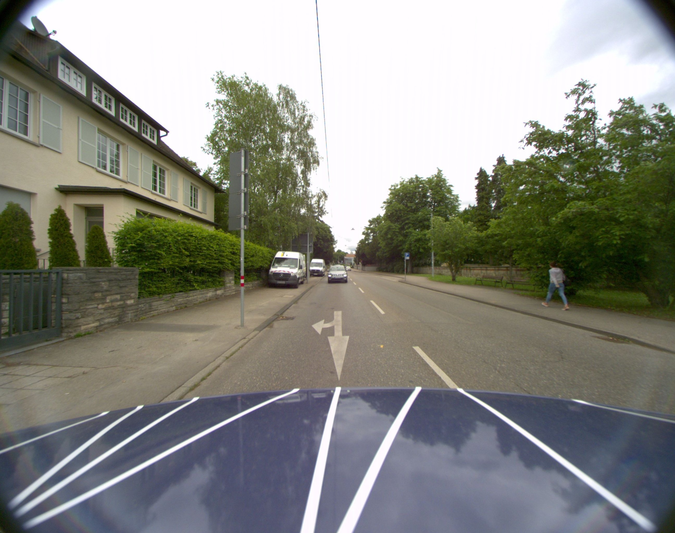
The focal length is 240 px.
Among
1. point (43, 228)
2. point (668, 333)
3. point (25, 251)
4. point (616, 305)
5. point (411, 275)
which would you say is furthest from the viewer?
point (411, 275)

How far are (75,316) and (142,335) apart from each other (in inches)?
46.6

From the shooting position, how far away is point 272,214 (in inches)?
688

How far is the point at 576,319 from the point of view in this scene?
822 centimetres

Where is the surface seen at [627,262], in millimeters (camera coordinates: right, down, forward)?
(9078, -206, 7457)

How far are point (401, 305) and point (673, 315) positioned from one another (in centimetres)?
833

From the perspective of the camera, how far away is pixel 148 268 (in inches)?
255

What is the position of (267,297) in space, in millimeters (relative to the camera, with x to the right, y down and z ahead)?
(-3684, 1453, 12205)

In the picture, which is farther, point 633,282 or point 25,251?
point 633,282

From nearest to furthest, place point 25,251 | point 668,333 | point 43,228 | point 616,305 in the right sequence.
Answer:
point 25,251 → point 668,333 → point 43,228 → point 616,305

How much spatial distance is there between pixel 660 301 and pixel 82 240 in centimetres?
2021

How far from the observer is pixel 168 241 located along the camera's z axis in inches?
274

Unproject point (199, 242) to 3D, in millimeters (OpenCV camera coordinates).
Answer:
(-4878, -948, 8321)

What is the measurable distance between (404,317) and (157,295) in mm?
7730

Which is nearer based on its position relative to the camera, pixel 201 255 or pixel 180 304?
pixel 180 304

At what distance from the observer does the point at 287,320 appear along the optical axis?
298 inches

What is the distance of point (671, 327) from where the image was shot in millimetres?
6882

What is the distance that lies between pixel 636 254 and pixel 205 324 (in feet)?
42.3

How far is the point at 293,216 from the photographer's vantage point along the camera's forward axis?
67.0 feet

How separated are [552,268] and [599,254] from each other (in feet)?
11.4

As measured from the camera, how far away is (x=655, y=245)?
22.0ft

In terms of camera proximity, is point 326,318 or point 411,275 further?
point 411,275

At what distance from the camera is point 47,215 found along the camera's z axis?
801 centimetres
